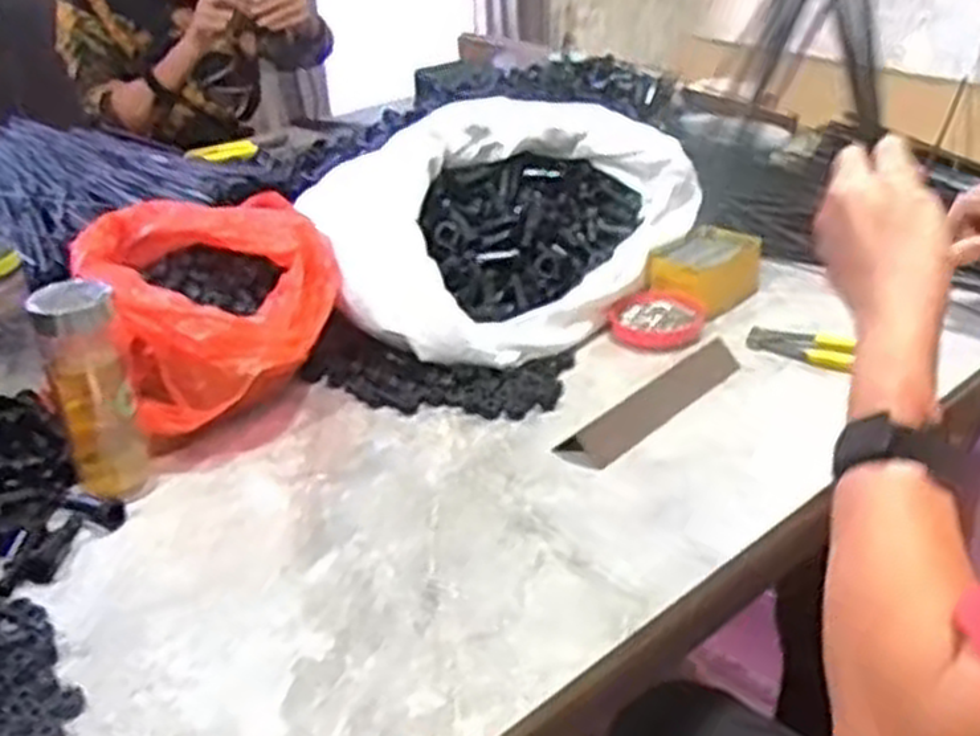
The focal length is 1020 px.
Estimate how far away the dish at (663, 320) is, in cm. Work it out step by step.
Edge pixels: (607, 320), (705, 320)
Actual span ≈ 10.0 cm
Apparent span = 705 − 607 = 98 px
Depth = focal length × actual span ÷ apparent span = 1020 × 10.0 ÷ 98 = 104.1 cm
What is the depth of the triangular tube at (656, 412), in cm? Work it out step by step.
Edge pixels: (568, 462), (730, 350)
Actual span ≈ 17.4 cm
Apparent span = √((730 − 568)² + (462 − 350)²) = 197 px
Depth = focal length × actual span ÷ apparent span = 1020 × 17.4 ÷ 197 = 90.1 cm
